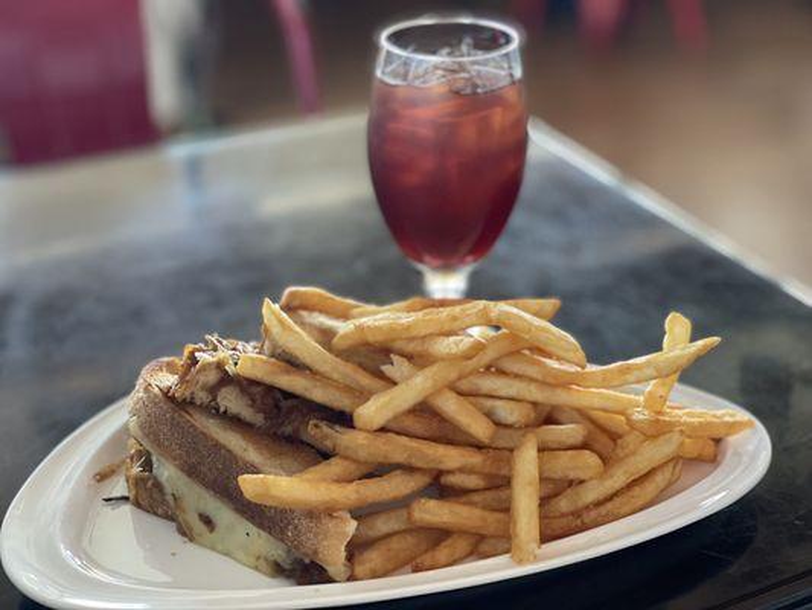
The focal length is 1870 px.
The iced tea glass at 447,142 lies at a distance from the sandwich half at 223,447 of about 0.190 meters.
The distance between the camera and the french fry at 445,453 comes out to 0.656 meters.
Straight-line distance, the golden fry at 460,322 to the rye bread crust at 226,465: 0.099 meters.
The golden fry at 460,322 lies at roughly 0.681 meters from the camera.
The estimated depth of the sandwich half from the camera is 0.667 meters.
